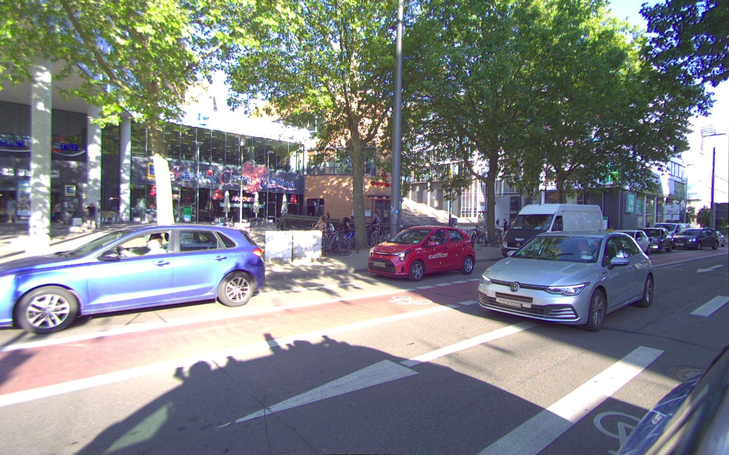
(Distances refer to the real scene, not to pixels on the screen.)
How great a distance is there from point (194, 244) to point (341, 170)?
138 ft

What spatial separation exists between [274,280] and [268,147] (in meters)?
43.6

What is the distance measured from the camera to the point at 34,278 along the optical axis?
501 centimetres

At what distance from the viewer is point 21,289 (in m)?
4.93

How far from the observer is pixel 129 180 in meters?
35.1

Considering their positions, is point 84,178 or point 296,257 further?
point 84,178

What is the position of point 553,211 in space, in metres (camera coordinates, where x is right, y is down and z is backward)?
(7.86, -0.48, -15.34)

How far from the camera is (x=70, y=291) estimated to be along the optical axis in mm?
5243

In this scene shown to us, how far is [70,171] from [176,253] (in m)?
29.6

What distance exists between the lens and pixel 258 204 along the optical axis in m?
43.1

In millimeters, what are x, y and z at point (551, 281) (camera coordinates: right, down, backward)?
(2776, 817, -5443)

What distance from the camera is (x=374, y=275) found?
10952mm

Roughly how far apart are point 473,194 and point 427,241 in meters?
63.2

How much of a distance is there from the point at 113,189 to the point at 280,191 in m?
16.7

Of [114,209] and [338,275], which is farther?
[114,209]

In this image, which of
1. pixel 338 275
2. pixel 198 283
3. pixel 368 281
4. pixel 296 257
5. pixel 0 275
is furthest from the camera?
pixel 296 257

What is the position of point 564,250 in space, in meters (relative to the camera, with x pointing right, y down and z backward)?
(4.06, 0.52, -7.47)

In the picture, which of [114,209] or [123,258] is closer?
[123,258]

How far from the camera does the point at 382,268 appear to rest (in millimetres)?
10518

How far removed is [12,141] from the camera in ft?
99.8

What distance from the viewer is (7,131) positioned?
1339 inches

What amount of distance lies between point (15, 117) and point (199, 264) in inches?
1646

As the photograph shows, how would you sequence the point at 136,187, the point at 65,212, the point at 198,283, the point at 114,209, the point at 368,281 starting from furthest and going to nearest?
the point at 136,187 → the point at 114,209 → the point at 65,212 → the point at 368,281 → the point at 198,283
